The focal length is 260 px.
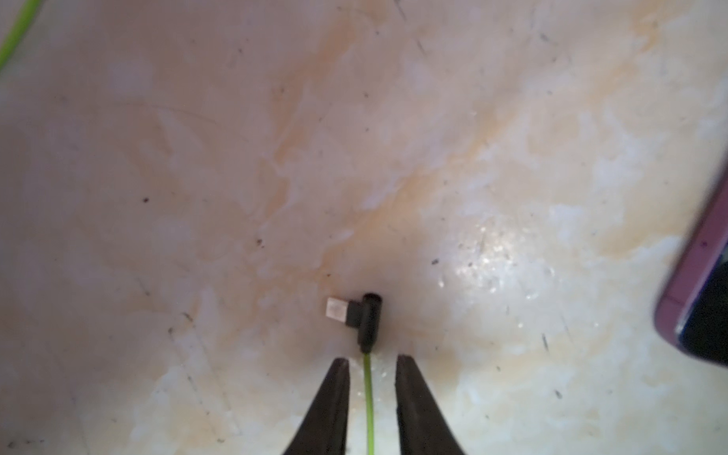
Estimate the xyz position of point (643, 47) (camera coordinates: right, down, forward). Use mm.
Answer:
(83, -50, 76)

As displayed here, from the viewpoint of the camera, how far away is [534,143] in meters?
0.084

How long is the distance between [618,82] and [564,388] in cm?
10.1

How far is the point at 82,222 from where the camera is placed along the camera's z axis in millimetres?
107

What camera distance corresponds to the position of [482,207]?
0.090 meters

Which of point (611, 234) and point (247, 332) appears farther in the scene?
point (247, 332)

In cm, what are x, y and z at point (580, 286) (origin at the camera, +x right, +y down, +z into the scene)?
(7.6, 1.9, 9.1)

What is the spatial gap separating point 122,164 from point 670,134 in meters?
0.185

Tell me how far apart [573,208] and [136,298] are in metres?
0.167

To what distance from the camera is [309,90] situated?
8.8cm

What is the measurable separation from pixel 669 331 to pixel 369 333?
101 millimetres

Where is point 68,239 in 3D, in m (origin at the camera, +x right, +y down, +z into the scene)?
(-0.117, 0.004, 0.109)

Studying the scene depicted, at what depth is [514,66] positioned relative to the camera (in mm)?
80

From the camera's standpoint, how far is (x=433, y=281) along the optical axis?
97mm

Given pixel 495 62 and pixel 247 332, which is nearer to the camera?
pixel 495 62

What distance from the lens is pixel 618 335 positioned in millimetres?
93

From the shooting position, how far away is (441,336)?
3.96 inches

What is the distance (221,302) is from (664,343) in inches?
6.47

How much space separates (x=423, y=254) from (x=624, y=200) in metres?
0.067

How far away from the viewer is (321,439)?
0.207 ft
